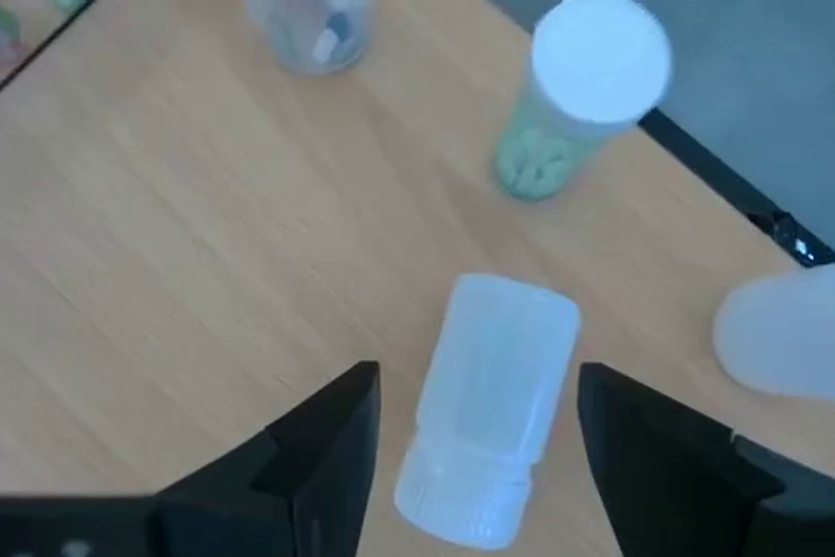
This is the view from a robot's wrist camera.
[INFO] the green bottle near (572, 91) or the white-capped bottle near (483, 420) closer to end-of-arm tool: the white-capped bottle
